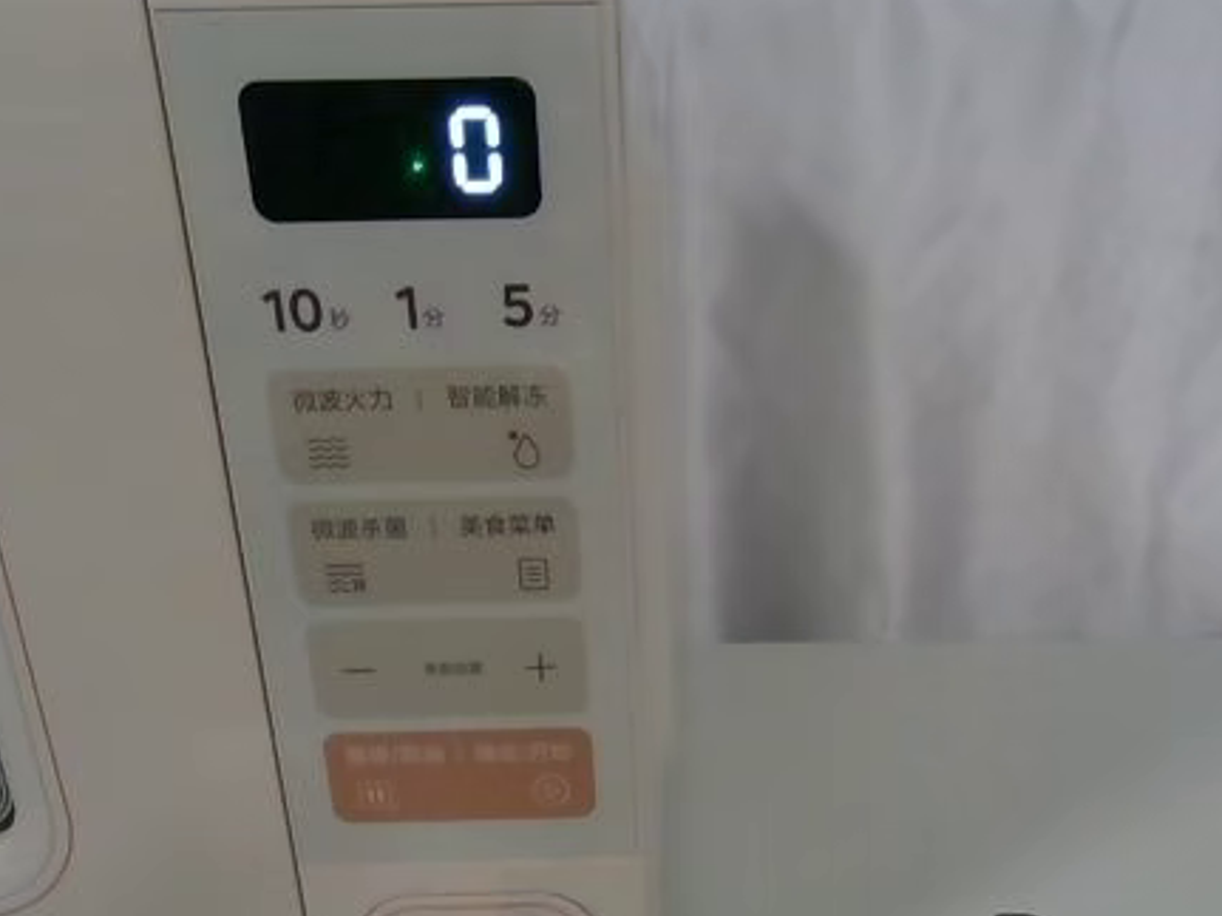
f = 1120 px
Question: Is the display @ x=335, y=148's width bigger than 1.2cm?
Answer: Yes.

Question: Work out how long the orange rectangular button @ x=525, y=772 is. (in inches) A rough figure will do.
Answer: About 2in.

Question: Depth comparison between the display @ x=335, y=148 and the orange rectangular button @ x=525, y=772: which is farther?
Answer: The orange rectangular button.

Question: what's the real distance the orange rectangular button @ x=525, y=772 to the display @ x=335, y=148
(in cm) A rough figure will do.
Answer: About 13cm.

